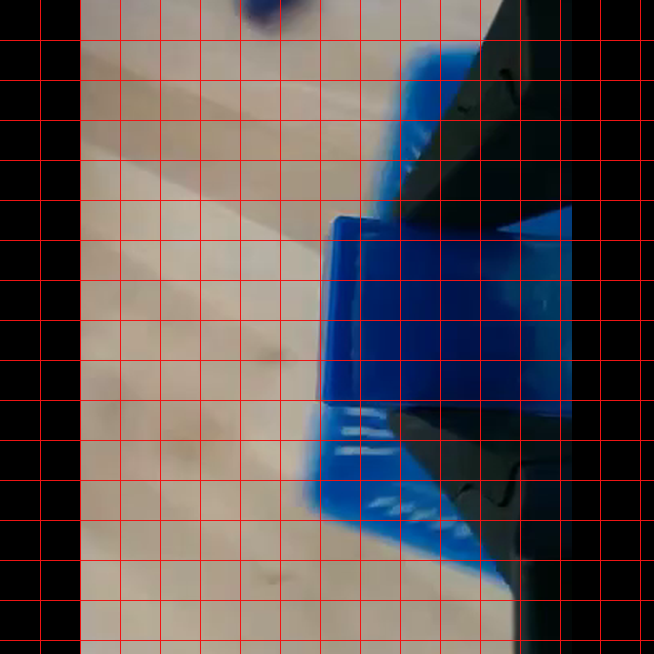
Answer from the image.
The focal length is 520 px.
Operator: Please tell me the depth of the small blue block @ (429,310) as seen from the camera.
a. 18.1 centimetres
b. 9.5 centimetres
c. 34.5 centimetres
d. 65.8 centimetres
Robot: b
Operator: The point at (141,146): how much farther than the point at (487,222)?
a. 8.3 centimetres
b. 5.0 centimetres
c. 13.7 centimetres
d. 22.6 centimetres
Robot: d
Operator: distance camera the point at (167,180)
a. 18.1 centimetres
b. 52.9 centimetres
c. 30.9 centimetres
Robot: c
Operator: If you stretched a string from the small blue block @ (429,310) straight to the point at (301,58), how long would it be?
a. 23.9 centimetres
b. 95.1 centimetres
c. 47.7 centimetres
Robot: a
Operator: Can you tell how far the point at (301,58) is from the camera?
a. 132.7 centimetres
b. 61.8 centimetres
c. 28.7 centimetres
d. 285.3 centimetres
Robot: c
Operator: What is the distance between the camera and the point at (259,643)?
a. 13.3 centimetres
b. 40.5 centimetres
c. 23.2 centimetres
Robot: c
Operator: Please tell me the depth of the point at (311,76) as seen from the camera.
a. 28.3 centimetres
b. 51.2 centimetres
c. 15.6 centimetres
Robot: a
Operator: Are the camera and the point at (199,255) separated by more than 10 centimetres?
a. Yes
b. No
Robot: a
